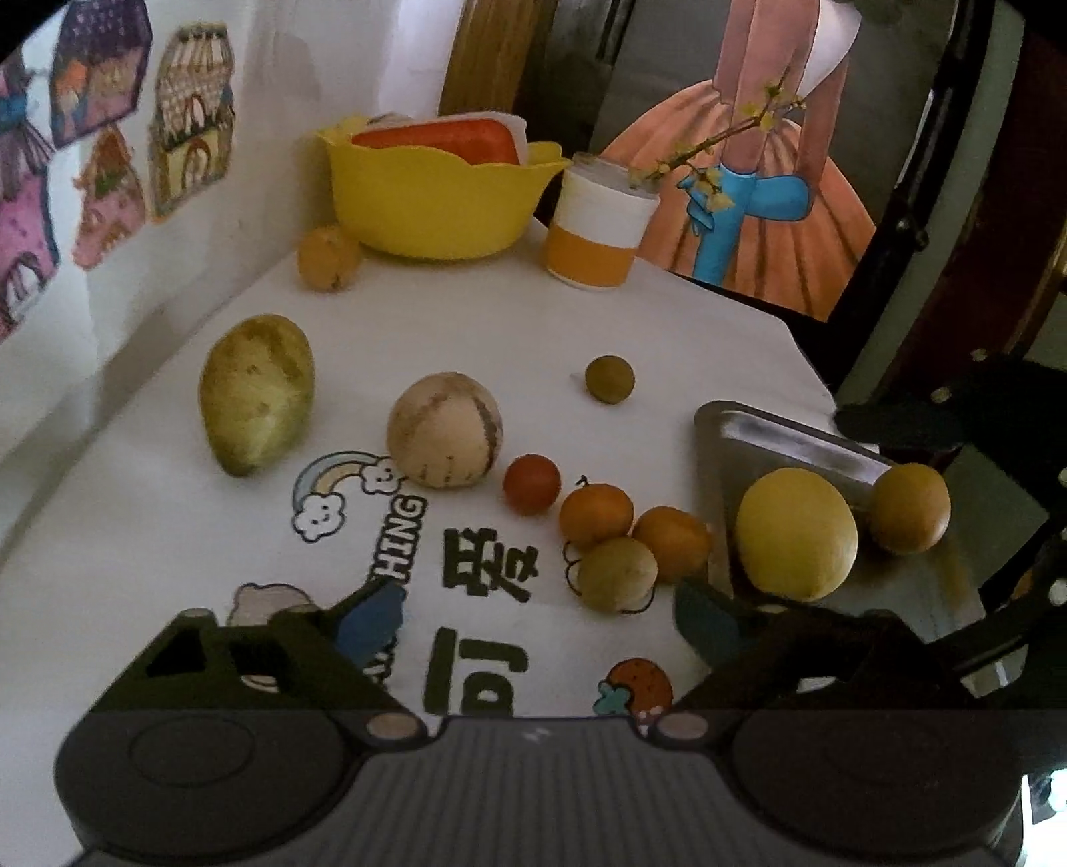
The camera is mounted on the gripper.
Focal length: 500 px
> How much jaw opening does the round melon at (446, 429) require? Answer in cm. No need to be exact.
5 centimeters
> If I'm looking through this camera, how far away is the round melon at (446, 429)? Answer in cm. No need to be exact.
18 centimeters
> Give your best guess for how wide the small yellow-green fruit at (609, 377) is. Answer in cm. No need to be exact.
3 centimeters
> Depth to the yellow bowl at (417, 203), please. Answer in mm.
303 millimeters
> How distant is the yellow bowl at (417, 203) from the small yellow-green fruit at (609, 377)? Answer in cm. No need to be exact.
18 centimeters
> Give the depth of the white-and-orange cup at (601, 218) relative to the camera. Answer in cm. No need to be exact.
36 centimeters
